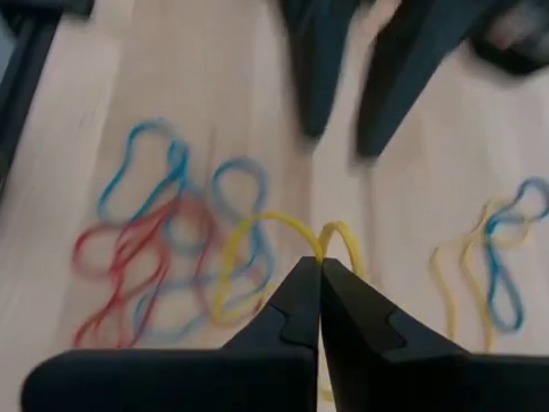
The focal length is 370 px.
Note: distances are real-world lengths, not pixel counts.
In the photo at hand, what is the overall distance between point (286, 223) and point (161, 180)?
3.31 inches

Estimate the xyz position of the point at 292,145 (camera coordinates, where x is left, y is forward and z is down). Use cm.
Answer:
(-1.3, 26.7, -4.3)

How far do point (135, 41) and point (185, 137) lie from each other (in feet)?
0.280

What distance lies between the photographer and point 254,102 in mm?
273

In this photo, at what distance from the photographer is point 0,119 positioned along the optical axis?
0.229 metres

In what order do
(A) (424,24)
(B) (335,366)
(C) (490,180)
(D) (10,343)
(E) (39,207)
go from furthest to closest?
(C) (490,180), (E) (39,207), (D) (10,343), (A) (424,24), (B) (335,366)

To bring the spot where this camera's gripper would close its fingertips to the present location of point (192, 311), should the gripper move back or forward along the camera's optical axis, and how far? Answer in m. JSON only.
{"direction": "forward", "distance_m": 0.104}

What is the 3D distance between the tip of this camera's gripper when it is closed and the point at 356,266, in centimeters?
14.3

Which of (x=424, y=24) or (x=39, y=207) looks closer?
(x=424, y=24)

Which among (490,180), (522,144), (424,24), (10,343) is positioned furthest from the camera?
(522,144)

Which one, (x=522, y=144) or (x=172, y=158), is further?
(x=522, y=144)

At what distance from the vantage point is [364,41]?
0.321 metres

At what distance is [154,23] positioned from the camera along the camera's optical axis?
0.279 metres

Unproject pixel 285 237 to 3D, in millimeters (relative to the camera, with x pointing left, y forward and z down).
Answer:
(-7, 241, 20)

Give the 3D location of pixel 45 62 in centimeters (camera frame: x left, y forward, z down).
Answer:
(15.1, 24.8, -9.5)

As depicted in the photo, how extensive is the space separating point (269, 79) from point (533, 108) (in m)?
0.256

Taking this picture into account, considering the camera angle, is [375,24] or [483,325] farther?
[375,24]

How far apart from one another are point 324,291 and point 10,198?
0.206 m

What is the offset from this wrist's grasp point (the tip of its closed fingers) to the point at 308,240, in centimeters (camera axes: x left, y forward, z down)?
(-0.8, 13.5, 0.4)

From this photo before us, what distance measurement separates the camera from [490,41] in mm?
159

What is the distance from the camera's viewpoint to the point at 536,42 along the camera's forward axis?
0.147 meters

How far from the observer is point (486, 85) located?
0.337 m

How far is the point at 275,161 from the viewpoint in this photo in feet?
0.850

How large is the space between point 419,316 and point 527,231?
0.126m

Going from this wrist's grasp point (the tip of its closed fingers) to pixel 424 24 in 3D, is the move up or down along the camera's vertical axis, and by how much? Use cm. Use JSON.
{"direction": "up", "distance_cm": 7.6}

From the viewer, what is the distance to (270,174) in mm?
255

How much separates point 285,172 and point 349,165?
50 millimetres
